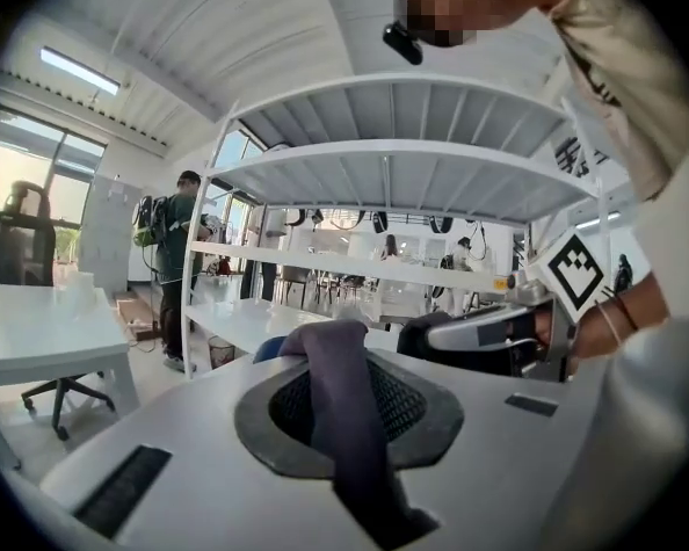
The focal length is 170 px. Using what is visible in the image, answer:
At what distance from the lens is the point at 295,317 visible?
1054 mm

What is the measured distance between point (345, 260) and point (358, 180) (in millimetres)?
484

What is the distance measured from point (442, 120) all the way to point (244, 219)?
5.79 m

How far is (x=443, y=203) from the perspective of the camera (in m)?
0.86

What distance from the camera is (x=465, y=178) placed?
1.878 feet

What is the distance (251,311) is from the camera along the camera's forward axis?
99.5cm

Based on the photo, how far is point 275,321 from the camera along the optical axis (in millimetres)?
915

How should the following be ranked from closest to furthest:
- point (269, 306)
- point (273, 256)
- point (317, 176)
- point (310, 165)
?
1. point (273, 256)
2. point (310, 165)
3. point (317, 176)
4. point (269, 306)

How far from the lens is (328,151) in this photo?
0.53 meters

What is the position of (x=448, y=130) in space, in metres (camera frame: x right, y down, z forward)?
(0.603, -0.819, 0.737)

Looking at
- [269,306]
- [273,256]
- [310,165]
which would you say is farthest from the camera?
[269,306]

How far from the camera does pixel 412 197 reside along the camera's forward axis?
34.09 inches

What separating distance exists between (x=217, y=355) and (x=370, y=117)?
80.22 inches

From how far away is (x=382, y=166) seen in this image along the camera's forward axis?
0.62 m

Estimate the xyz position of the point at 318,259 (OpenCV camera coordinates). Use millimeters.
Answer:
(-81, -50, 537)

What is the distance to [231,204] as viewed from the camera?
435.9 cm

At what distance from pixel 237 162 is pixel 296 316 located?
36.35 inches

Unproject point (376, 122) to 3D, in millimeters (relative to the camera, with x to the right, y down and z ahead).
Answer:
(190, -874, 796)

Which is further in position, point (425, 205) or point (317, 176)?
point (425, 205)

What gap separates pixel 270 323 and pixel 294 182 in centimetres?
77.3

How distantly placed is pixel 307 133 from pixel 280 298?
2.75 metres

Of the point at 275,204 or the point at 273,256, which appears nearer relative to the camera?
the point at 273,256

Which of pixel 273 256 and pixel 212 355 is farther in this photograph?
pixel 212 355
